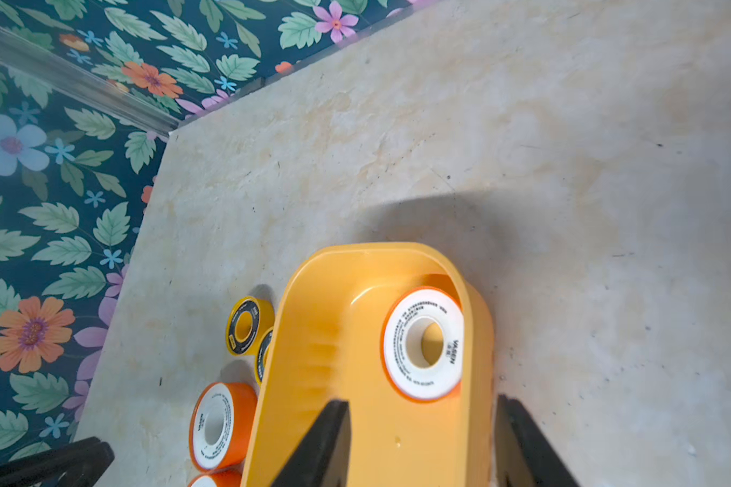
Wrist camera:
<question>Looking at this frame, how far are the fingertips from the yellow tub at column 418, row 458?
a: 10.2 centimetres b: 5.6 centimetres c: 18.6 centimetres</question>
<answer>c</answer>
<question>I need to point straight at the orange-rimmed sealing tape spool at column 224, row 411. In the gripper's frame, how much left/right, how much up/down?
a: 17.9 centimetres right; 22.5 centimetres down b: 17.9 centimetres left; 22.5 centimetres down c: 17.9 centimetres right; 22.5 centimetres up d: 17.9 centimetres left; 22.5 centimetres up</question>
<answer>b</answer>
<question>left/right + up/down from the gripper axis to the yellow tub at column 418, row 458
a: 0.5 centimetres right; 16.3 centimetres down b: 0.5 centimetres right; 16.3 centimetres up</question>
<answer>a</answer>
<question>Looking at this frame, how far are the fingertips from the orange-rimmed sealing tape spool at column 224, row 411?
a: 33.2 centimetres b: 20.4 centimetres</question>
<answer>a</answer>
